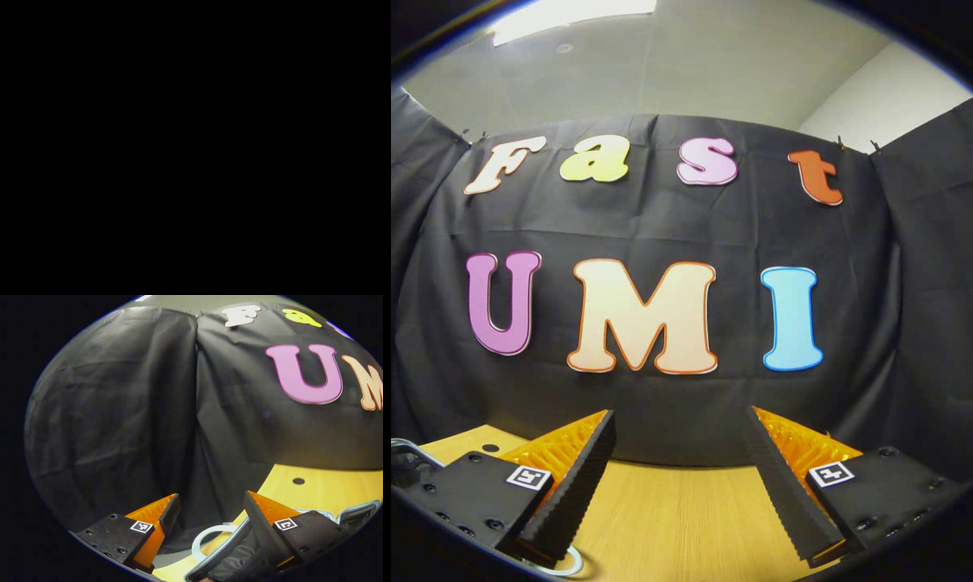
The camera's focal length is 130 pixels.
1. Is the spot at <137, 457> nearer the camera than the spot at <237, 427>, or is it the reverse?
spot at <137, 457>
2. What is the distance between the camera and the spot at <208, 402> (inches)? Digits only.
24.0
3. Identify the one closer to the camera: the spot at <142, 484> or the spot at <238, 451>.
spot at <142, 484>
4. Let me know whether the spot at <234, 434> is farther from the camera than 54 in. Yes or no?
no
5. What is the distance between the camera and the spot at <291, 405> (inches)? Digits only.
14.6
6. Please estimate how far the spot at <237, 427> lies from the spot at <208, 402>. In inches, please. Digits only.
7.9
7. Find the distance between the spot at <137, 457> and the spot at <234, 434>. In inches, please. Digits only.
17.9
